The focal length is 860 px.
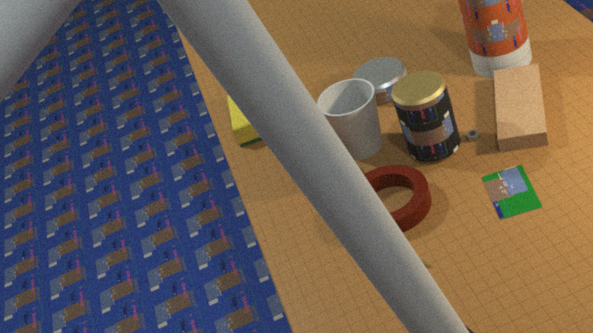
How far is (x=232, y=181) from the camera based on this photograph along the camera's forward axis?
2850 millimetres

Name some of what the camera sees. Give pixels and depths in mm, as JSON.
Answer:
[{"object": "nut", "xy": [472, 135], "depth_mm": 1208}, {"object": "can", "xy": [426, 116], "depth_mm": 1136}, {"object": "cup", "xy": [357, 122], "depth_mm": 1193}]

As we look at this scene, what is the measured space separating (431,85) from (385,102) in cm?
19.0

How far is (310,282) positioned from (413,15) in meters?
0.600

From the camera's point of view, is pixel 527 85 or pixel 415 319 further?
pixel 527 85

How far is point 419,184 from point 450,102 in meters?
0.120

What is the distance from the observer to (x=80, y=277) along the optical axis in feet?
8.950

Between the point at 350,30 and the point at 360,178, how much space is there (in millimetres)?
956

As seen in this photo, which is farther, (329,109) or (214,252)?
(214,252)

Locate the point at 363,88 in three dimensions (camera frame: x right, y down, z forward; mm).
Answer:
(96, -111, 1236)

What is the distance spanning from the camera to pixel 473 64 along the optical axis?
4.309ft

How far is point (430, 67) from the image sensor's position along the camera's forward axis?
4.474ft

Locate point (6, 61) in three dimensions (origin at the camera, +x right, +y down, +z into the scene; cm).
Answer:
(-14.4, -5.2, 42.9)

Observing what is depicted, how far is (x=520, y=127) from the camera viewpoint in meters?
1.154

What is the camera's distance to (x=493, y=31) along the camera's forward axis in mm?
1233

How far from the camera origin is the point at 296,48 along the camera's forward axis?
1.537 meters

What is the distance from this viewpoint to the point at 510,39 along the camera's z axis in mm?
1244
